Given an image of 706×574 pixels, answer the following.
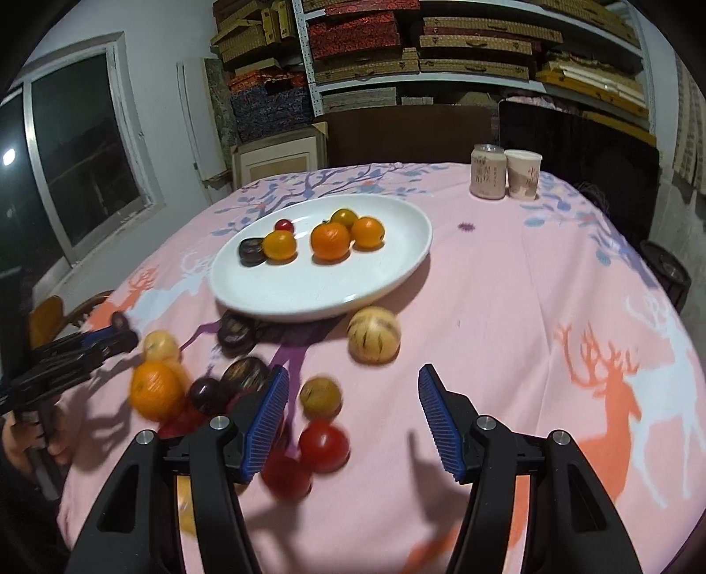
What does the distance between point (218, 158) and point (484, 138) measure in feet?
4.964

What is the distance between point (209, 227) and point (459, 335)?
1.635 ft

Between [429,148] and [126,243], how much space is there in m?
1.560

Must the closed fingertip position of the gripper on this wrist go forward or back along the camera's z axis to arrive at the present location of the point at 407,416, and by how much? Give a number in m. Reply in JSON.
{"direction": "forward", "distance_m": 0.033}

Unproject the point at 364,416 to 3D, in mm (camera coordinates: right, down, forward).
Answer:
(6, 76, 169)

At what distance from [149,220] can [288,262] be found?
4.220 feet

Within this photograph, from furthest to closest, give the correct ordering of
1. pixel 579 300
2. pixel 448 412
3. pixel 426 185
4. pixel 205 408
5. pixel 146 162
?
pixel 146 162 → pixel 426 185 → pixel 579 300 → pixel 205 408 → pixel 448 412

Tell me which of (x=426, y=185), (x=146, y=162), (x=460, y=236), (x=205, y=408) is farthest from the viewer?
(x=146, y=162)

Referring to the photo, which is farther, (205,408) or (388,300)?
(388,300)

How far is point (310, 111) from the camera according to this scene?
1.240m

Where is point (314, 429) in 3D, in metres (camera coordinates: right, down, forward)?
(-0.023, 0.073, 0.141)

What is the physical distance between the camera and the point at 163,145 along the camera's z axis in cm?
100.0

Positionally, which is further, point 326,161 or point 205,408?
point 326,161

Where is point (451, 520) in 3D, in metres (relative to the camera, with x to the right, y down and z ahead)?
(0.051, 0.115, 0.102)

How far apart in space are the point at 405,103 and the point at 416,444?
1429mm

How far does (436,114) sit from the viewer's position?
40.25 inches

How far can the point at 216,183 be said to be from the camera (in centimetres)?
142.0

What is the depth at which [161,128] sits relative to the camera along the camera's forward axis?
0.942 meters

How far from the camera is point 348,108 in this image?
1.163m

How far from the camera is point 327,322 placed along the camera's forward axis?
0.236 metres

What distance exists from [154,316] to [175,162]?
1348mm

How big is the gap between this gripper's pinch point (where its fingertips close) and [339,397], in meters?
0.049

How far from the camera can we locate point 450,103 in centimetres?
102.8

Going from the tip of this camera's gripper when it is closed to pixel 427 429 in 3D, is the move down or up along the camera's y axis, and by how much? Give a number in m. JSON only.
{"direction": "down", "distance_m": 0.044}

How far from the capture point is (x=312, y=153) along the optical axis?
4.144 ft

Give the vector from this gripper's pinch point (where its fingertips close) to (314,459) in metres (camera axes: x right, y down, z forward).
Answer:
(-0.023, 0.052, 0.003)
